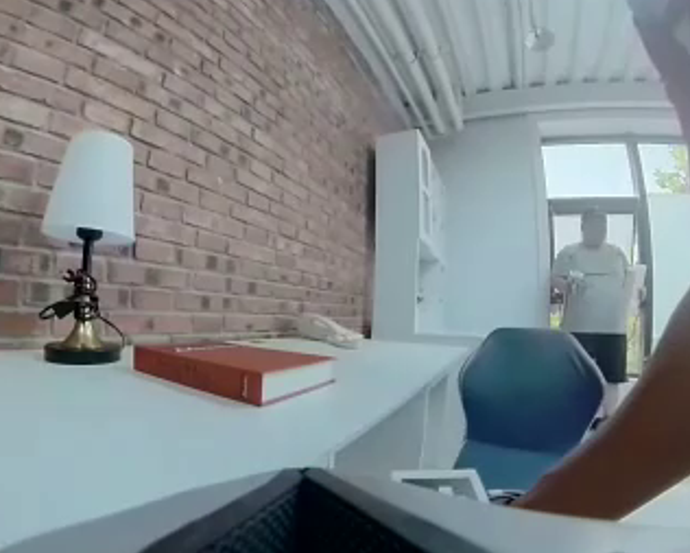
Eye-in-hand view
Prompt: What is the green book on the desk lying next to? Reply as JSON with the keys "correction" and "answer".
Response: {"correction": "The book on the desk is red, not green.", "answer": "It is lying next to a lamp with a white shade."}

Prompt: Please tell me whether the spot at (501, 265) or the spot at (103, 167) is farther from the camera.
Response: the spot at (501, 265)

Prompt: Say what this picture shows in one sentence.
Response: It shows an office-like room with a white desk against a brick wall, a blue chair, and a person standing near the glass at the back.

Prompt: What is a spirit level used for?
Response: It is used to check whether a surface is perfectly horizontal or vertical.

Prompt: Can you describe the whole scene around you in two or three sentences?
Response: I see a bright room with a brick wall on the left and a long white desk along it, holding a lamp, a thick book and a pale telephone-like object. A blue chair stands by the desk, and a tall white cabinet is further back. A person stands in front of a glass door or window in the background, and someone's bare arm reaches in from the right.

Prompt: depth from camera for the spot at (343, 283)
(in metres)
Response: 1.7 meters

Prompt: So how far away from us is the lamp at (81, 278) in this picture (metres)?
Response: 0.4 meters

